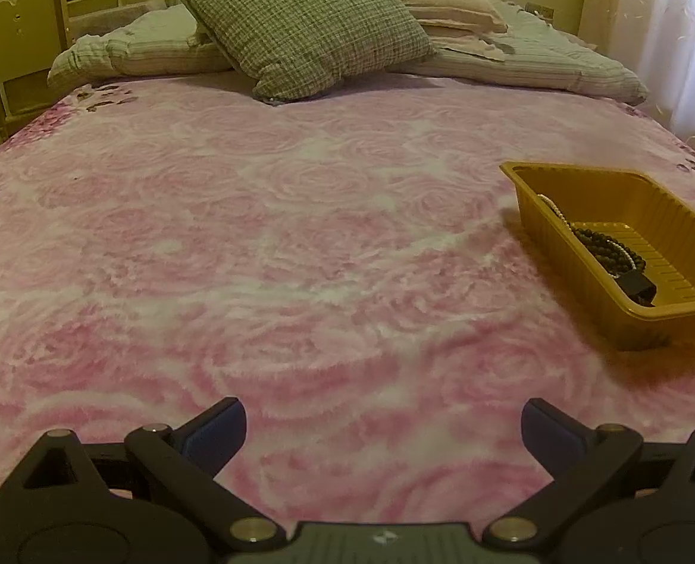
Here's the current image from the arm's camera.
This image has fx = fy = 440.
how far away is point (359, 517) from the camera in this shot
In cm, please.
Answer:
Roughly 18.8 centimetres.
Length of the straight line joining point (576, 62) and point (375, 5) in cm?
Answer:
It's about 59.2 centimetres.
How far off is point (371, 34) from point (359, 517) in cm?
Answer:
Approximately 81.3 centimetres.
